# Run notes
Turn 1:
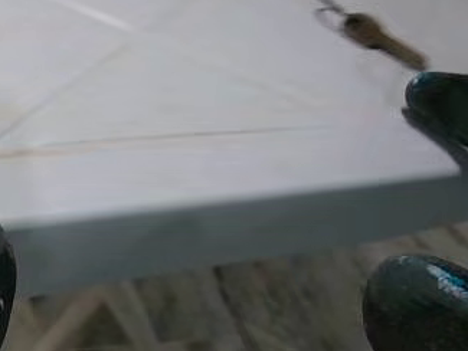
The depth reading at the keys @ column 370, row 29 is 31 centimeters.
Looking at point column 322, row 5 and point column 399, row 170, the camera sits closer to point column 399, row 170.
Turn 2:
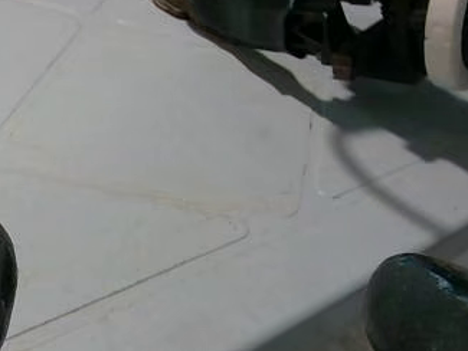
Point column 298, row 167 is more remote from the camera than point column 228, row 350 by 6 centimeters.
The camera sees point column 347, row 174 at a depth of 22 centimeters.
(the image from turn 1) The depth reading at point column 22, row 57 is 21 centimeters.
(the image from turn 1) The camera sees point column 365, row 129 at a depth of 25 centimeters.
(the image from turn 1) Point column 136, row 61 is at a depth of 23 centimeters.
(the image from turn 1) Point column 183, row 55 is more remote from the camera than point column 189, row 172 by 5 centimeters.
